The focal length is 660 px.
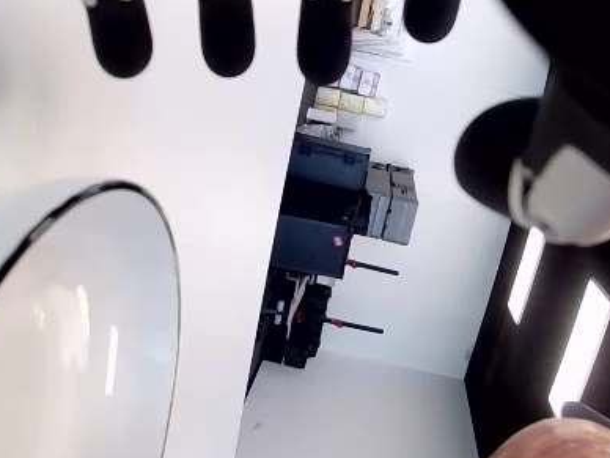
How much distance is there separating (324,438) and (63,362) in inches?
150.48

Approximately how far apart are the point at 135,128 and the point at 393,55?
3.874 metres

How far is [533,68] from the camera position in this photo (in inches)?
145.40

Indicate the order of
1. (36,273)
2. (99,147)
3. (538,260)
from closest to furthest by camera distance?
(36,273), (99,147), (538,260)

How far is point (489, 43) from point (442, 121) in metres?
0.593

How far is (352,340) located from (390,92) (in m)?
1.931

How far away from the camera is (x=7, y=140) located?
0.161 m

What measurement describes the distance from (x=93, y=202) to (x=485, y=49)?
393.7cm

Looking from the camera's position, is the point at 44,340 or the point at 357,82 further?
the point at 357,82

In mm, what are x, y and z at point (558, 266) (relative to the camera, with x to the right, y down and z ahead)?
(1529, 230, 3766)

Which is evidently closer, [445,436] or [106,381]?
[106,381]

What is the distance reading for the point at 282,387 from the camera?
417.3 cm

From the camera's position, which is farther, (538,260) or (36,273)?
(538,260)

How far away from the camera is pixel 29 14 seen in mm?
156

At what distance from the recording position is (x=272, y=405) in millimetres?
4002

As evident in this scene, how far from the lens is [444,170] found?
416.0 centimetres

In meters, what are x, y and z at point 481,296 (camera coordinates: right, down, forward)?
(1.229, 0.473, 4.474)

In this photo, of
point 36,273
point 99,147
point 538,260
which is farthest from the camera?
point 538,260

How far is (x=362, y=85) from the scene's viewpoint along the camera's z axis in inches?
159.79

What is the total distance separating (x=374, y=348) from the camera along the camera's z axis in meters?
4.954

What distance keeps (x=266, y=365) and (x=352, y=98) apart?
1854mm

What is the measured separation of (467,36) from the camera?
3753mm

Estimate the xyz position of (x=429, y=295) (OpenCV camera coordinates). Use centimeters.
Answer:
(87.7, 46.6, 458.5)
